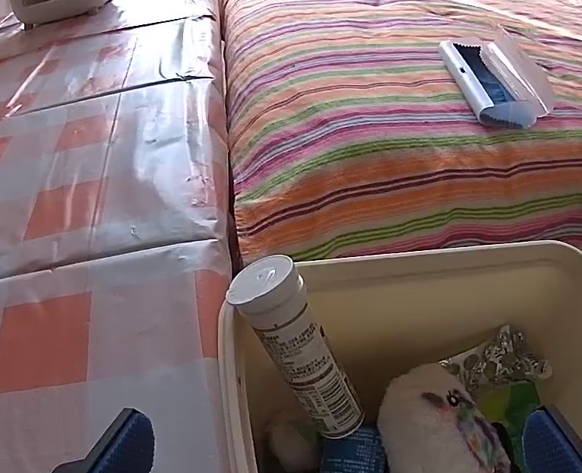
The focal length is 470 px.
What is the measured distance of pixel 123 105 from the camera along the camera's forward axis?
403 millimetres

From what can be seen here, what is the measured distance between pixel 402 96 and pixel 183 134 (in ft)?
0.615

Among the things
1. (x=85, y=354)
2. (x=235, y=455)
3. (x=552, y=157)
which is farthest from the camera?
(x=552, y=157)

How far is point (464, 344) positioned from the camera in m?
0.279

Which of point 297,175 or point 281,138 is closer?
point 297,175

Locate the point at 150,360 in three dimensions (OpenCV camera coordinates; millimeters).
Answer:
(-65, 55, 200)

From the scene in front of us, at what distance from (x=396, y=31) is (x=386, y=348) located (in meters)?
0.424

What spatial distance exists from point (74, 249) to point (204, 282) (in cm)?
9.0

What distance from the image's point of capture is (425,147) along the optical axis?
0.329 metres

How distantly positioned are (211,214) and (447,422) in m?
0.177

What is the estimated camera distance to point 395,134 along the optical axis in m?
0.337

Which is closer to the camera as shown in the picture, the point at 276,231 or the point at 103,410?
the point at 103,410

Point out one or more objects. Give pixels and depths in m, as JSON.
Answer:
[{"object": "green wrapper", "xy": [517, 404], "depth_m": 0.265}, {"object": "striped bed", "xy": [525, 153], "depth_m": 0.338}, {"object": "white tube", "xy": [297, 350], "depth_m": 0.207}]

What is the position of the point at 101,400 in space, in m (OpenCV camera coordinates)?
(-0.085, 0.069, 0.185)

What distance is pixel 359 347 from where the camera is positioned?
0.864ft

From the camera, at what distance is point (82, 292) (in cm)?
23.2

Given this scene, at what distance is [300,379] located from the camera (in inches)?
8.43

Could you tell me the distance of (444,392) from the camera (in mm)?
227
